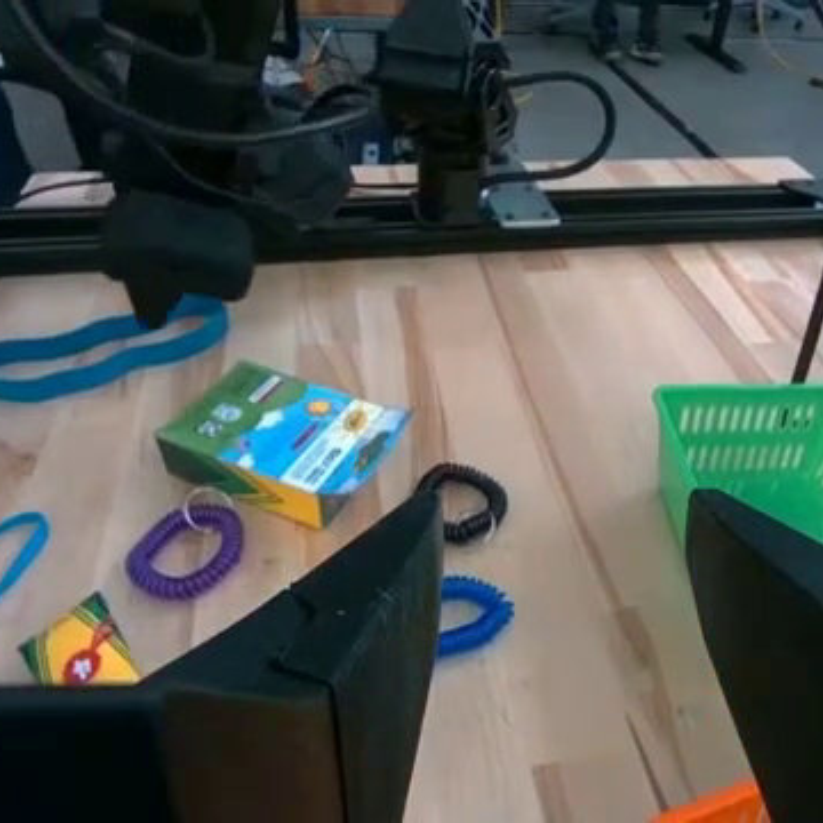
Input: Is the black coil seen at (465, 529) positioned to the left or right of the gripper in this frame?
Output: Left, judging by the image.
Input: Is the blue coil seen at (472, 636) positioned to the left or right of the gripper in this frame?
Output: Left, judging by the image.
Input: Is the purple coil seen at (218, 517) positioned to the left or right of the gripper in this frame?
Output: Left, judging by the image.
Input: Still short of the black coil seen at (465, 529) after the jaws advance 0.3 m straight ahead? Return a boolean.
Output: False
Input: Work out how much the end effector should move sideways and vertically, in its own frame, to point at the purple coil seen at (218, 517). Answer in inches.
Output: It's 6.1 in left and 4.8 in down.
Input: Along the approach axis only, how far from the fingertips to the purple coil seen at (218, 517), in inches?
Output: Around 8.8 in forward.
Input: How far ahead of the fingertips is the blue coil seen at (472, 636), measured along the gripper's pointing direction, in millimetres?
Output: 170 mm or so.
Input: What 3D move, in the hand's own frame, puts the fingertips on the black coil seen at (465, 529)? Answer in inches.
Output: It's 1.4 in left, 5.1 in down and 8.9 in forward in the gripper's frame.
